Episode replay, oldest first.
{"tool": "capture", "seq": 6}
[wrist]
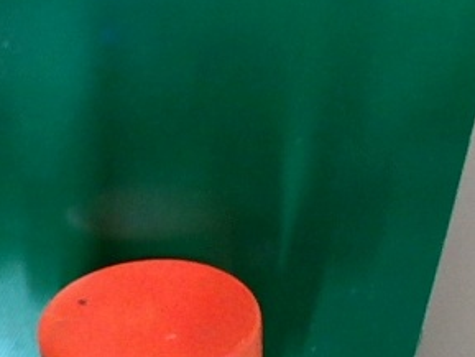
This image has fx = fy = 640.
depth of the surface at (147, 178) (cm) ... 14.3
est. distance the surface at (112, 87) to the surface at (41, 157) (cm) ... 2.2
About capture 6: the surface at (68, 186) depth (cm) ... 14.2
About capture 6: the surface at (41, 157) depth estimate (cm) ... 13.9
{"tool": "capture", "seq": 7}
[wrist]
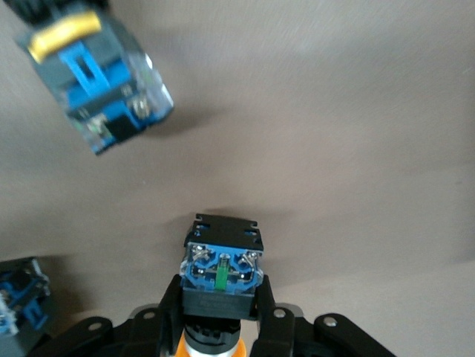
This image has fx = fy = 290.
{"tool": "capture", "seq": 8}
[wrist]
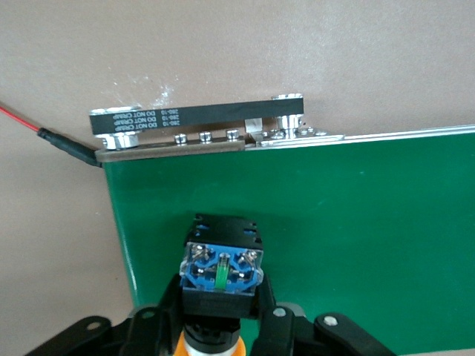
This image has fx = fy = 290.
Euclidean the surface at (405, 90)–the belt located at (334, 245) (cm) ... 13.8
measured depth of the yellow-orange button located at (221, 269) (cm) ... 13.2
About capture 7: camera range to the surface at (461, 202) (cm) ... 16.7
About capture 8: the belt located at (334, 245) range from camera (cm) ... 16.9
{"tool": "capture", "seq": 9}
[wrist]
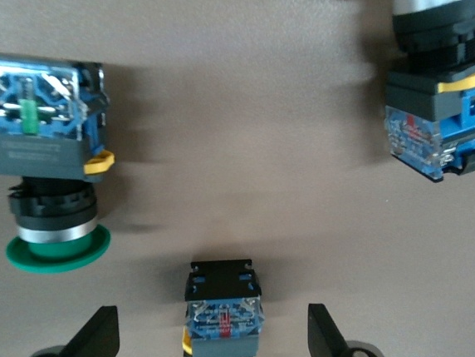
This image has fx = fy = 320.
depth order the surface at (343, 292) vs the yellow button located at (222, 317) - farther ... surface at (343, 292)
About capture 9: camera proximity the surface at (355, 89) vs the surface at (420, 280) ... surface at (355, 89)
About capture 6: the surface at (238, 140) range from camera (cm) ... 14.3
